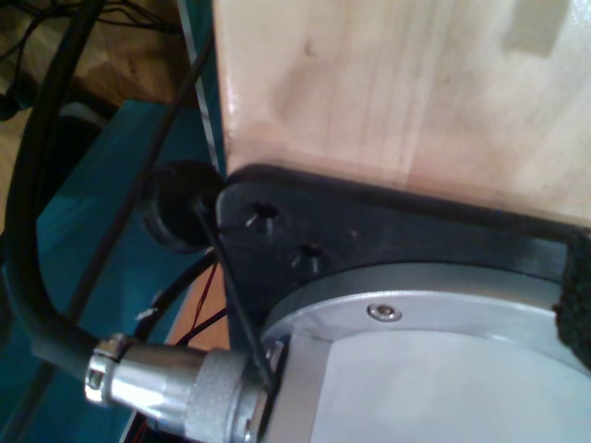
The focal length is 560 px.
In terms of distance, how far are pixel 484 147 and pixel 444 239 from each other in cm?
2.3

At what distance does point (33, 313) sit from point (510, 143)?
0.447ft

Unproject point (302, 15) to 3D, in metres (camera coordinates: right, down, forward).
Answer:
(0.002, -0.036, 0.098)

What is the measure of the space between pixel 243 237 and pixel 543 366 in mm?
76

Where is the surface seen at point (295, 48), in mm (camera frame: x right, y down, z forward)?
(0, -32, 103)

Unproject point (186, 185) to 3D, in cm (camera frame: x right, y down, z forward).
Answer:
(-2.7, -1.0, 14.1)

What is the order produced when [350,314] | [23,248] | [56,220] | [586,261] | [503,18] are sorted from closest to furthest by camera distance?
[503,18]
[586,261]
[350,314]
[23,248]
[56,220]

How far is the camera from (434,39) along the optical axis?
96 millimetres

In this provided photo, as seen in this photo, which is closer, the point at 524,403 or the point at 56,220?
the point at 524,403

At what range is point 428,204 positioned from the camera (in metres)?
0.121

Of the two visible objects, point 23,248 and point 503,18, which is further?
point 23,248

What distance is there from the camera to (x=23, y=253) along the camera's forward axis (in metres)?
0.180

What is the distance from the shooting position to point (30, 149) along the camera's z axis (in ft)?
0.693

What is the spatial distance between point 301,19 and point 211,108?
2.751ft

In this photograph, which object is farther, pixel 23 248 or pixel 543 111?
pixel 23 248

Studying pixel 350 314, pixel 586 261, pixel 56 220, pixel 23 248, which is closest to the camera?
pixel 586 261

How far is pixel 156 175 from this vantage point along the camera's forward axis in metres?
0.141

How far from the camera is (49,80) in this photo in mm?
234

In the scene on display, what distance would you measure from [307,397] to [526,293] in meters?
0.058

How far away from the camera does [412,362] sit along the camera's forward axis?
13.1cm

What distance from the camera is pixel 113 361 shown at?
0.494ft

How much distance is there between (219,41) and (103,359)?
3.54 inches

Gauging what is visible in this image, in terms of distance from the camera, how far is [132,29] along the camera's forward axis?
94.2 cm
